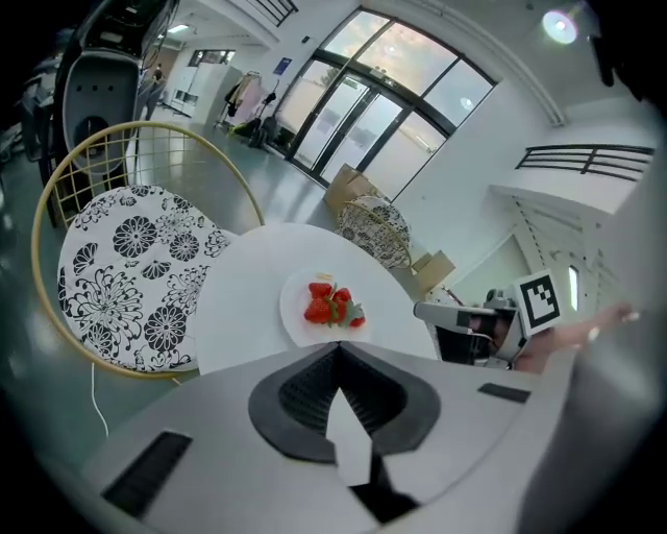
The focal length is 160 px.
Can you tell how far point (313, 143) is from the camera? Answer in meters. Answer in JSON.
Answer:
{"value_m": 3.004}
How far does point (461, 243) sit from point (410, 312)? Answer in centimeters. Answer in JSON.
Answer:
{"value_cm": 356.4}
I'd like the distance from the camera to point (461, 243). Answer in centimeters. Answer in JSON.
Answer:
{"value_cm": 285.8}
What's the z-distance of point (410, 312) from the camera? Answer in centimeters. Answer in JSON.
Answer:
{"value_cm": 40.2}
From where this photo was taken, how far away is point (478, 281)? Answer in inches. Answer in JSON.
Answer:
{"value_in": 119.9}
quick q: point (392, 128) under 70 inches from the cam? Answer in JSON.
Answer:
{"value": false}
